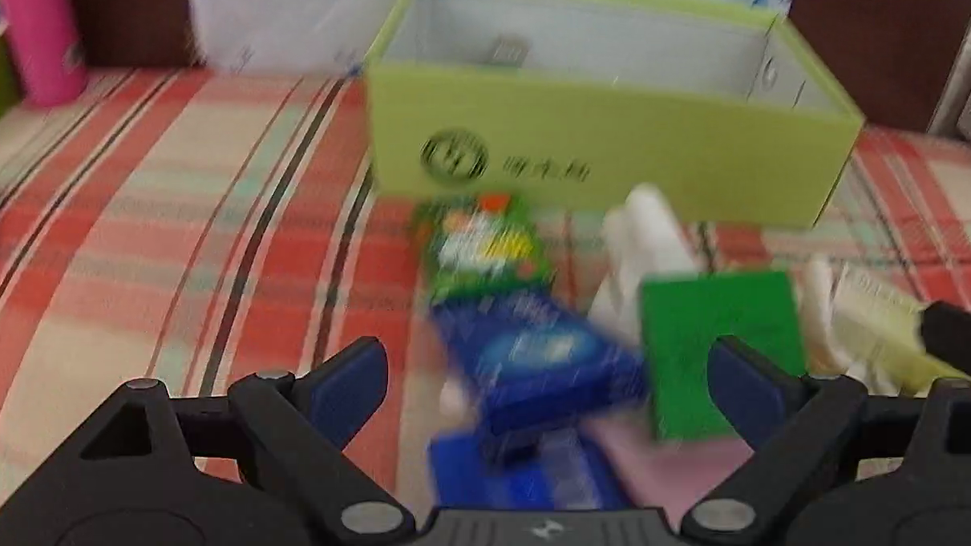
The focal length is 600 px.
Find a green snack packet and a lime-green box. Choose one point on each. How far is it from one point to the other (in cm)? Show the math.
Green snack packet: at (480, 244), depth: about 29.4 cm
Lime-green box: at (712, 103), depth: about 29.5 cm
Gap across the image: about 13.8 cm
Depth gap = 29.5 - 29.4 = 0.1 cm
Total distance = sqrt(gap across the image^2 + depth gap^2) = sqrt(13.8^2 + 0.1^2) = 13.8 cm
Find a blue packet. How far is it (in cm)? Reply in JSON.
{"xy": [564, 475], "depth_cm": 17.2}
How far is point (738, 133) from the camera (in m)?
0.309
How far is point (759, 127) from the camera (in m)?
0.306
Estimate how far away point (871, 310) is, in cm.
27.6
